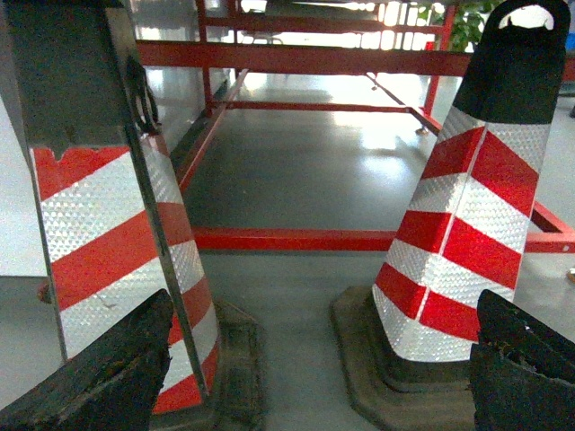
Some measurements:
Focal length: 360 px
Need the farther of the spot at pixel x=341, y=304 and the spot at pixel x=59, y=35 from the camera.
spot at pixel x=341, y=304

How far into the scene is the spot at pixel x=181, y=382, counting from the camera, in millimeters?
520

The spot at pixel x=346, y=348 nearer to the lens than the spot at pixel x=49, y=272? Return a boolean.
false

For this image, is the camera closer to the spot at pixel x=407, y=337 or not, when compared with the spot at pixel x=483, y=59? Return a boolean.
false

